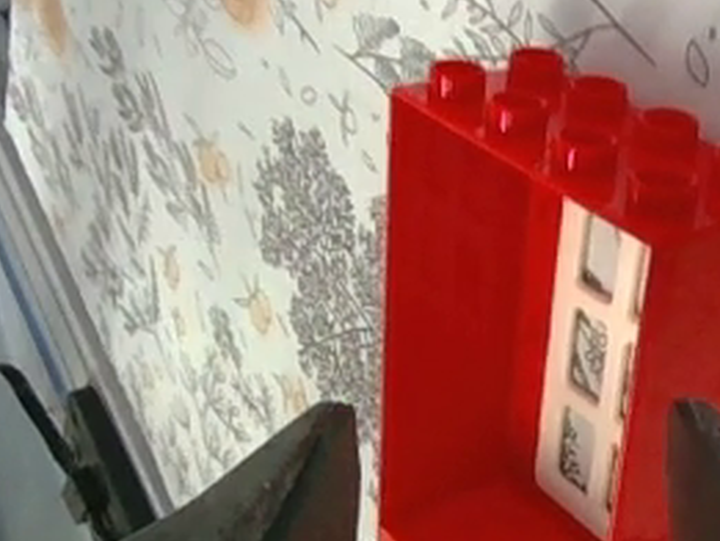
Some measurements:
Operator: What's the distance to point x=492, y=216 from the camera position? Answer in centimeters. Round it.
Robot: ~21 cm
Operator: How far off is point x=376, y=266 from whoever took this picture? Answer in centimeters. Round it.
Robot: ~29 cm
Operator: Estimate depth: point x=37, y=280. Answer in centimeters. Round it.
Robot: ~58 cm
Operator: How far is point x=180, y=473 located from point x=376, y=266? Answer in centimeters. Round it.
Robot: ~20 cm
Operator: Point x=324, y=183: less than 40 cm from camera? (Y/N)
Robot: Y
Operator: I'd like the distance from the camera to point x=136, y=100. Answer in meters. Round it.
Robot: ~0.40 m
